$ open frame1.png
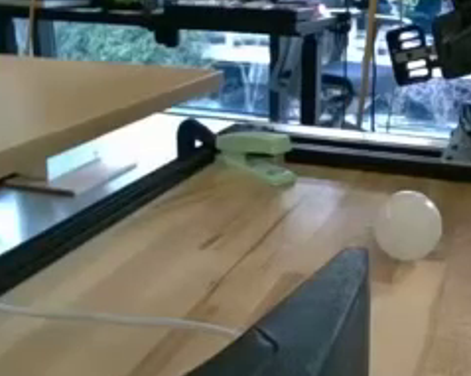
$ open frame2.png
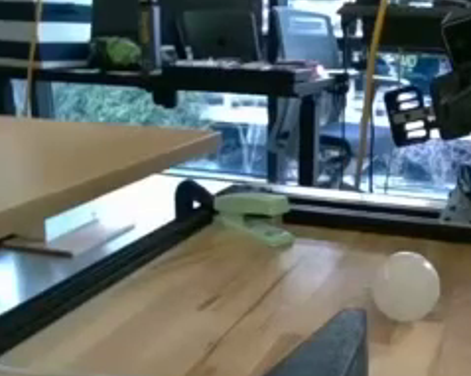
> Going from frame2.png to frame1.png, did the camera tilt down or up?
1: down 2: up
1: down
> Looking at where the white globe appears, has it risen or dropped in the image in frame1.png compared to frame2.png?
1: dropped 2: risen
2: risen
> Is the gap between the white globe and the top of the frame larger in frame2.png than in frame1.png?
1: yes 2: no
1: yes
